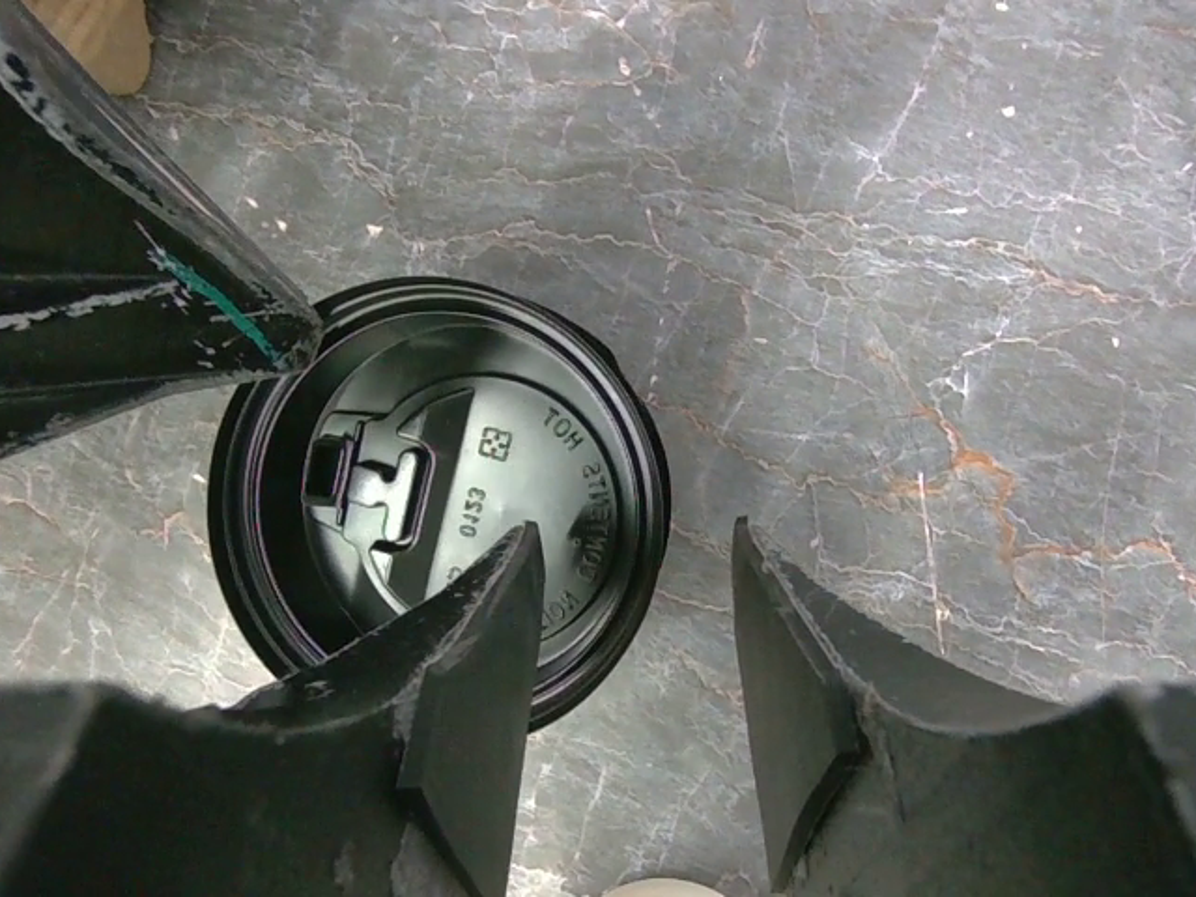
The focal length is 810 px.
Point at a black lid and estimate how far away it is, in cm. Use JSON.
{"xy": [458, 428], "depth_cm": 16.5}
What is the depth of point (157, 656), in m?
0.225
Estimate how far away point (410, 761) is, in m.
0.063
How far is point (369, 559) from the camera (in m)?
0.168
